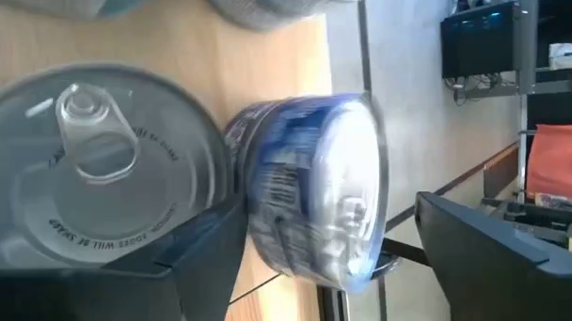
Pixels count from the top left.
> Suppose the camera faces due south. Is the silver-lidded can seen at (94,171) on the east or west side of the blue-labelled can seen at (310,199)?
East
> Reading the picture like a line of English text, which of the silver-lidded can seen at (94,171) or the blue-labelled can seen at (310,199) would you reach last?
The blue-labelled can
